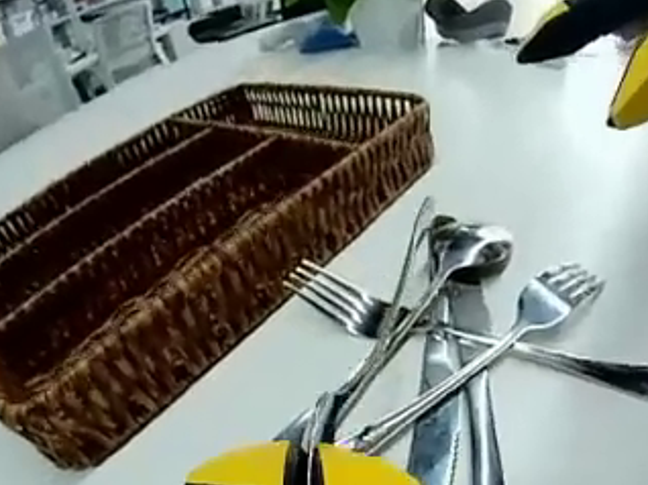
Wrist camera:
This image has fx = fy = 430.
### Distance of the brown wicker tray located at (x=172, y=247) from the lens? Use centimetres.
Approx. 27.4cm

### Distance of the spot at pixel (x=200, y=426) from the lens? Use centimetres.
Approx. 18.1cm

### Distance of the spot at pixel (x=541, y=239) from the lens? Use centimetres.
Approx. 24.7cm

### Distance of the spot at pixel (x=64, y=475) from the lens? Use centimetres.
Approx. 15.9cm

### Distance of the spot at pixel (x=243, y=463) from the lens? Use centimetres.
Approx. 9.1cm

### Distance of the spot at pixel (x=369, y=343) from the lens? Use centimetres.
Approx. 20.9cm

